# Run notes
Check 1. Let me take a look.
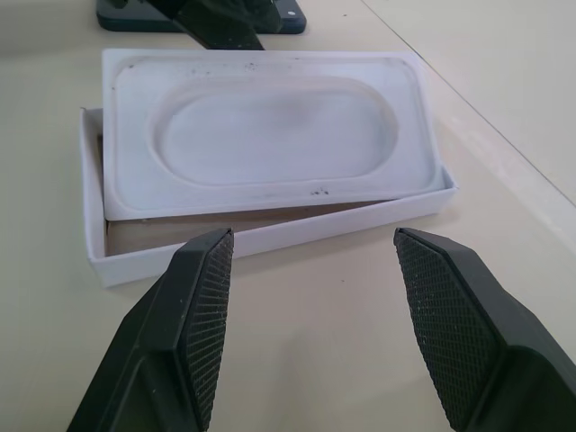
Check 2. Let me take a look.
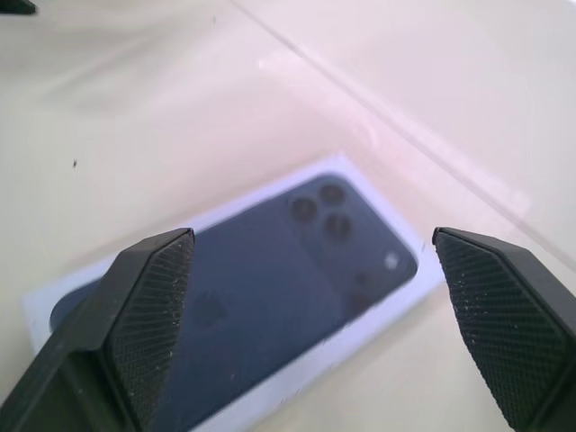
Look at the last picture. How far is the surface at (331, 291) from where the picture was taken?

173 mm

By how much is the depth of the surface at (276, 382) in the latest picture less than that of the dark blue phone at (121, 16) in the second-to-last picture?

103 mm

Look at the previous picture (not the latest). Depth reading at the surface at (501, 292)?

65 mm

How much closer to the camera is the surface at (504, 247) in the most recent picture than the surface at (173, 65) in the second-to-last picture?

92 mm

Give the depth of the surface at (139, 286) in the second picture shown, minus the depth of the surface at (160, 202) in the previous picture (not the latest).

-85 mm

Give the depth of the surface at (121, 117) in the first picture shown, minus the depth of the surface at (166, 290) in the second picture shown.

82 mm

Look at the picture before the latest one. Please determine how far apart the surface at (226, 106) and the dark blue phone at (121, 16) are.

144 mm

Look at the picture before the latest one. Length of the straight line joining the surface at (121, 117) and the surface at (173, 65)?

36 mm

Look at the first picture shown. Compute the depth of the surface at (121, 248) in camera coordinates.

156 mm

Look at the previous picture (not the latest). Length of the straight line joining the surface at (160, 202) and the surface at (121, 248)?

28 mm

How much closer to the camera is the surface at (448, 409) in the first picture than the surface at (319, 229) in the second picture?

125 mm

